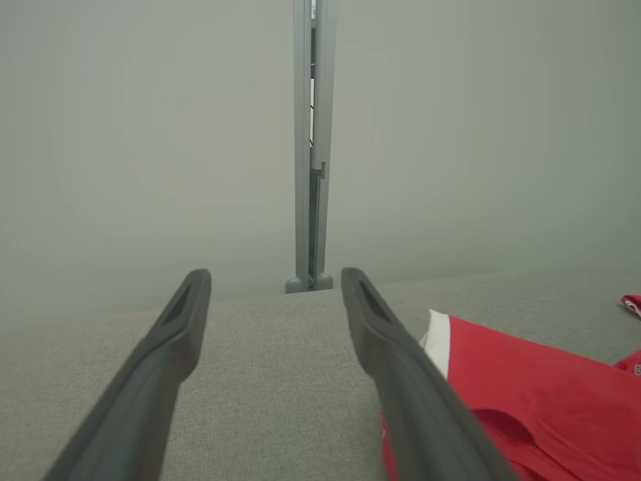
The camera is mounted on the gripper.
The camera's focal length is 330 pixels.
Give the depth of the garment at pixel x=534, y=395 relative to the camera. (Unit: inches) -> Roughly 9.6 inches from the viewpoint.
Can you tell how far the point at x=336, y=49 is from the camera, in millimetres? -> It's roughly 625 millimetres from the lens.
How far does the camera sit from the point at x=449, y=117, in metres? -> Around 0.720 metres.
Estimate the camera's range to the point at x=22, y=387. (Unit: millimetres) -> That's 283 millimetres.
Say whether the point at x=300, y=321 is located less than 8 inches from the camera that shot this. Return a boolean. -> False
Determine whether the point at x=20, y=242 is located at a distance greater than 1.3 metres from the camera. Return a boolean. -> False
